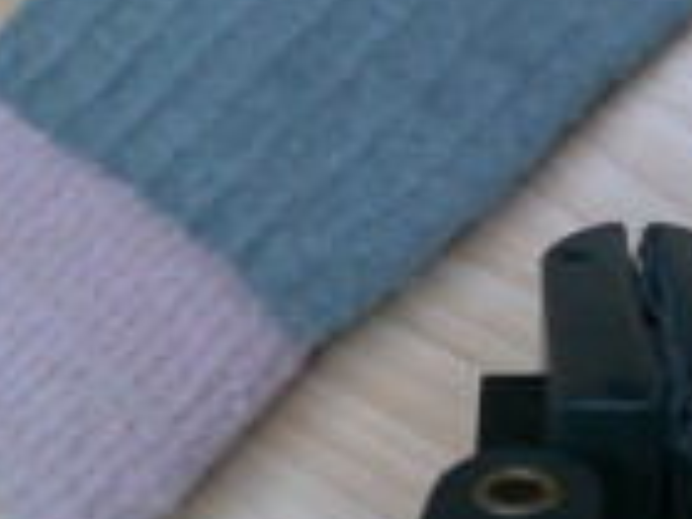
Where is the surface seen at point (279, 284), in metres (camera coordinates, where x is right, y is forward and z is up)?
(-0.010, 0.182, -0.004)

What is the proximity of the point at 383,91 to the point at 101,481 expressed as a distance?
79 millimetres

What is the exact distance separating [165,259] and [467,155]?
5.3 centimetres

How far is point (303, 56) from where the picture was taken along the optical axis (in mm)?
197

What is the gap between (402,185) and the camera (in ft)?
0.607

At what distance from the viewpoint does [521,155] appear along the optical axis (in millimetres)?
183

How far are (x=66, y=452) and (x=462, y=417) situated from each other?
0.062 m

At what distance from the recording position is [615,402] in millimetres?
74

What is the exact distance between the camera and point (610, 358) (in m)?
0.080

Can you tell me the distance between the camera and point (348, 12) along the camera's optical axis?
7.84 inches

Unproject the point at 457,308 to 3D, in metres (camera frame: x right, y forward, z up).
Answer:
(0.020, 0.185, -0.009)

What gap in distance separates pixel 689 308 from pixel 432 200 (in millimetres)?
99

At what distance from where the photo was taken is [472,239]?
0.188 metres

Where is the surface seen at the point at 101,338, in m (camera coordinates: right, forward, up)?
(-0.038, 0.182, -0.013)

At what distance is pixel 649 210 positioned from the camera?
0.591 ft

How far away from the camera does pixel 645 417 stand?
0.242 feet
